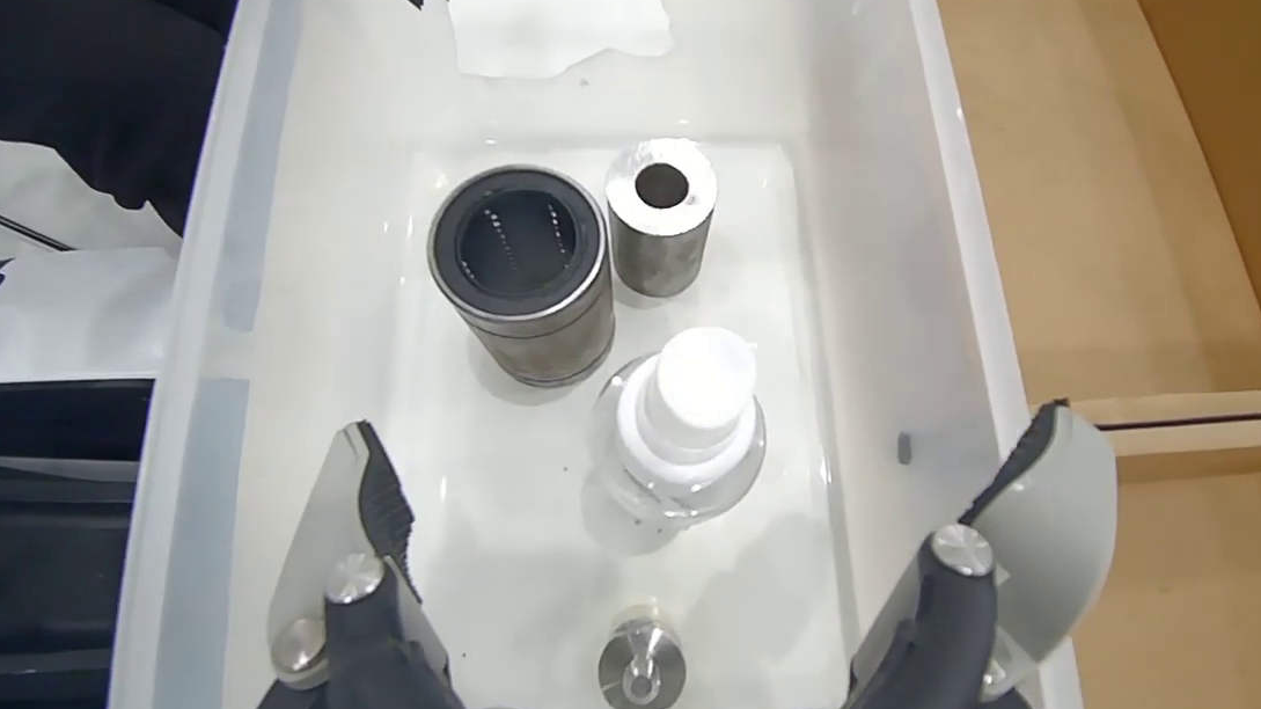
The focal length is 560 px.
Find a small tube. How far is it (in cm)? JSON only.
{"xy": [661, 238], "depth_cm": 18.5}
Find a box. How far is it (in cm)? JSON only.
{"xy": [1117, 146], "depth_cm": 26.5}
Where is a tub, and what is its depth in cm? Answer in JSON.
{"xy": [967, 191], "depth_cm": 14.1}
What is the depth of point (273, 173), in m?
0.151
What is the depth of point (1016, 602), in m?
0.082
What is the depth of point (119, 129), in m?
0.371
